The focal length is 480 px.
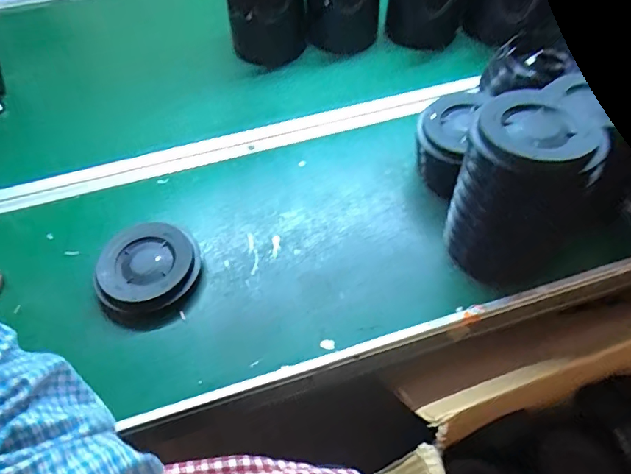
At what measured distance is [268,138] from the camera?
2.320 ft

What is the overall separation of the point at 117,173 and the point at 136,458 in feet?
1.609

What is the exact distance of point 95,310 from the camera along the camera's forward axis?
53.7 centimetres

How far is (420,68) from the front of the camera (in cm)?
86.2

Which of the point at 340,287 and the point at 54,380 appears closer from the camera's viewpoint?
the point at 54,380

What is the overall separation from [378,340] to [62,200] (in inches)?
17.79

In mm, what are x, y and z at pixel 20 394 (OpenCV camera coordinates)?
(-160, 85, 261)

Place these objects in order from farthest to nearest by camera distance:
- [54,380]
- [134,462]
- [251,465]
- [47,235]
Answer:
1. [47,235]
2. [251,465]
3. [54,380]
4. [134,462]

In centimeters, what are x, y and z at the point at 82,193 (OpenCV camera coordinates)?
(-31.7, -5.9, 65.4)

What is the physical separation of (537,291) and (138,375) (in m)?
0.452

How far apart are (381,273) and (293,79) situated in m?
0.447

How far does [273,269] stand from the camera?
1.911ft

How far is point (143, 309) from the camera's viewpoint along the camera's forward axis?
21.17 inches

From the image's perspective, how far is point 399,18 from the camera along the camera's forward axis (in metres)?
0.811

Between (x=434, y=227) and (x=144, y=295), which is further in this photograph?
(x=434, y=227)

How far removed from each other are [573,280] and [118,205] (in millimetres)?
568

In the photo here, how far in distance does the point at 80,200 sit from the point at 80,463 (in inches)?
18.82

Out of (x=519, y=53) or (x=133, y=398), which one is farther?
(x=519, y=53)

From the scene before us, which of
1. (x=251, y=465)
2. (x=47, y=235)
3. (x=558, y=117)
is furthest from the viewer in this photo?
(x=47, y=235)

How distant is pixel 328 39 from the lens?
85.6 centimetres

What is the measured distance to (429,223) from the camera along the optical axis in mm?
621

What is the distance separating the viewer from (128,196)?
0.640 metres

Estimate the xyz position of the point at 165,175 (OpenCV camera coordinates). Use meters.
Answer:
(-0.208, -0.085, 0.664)
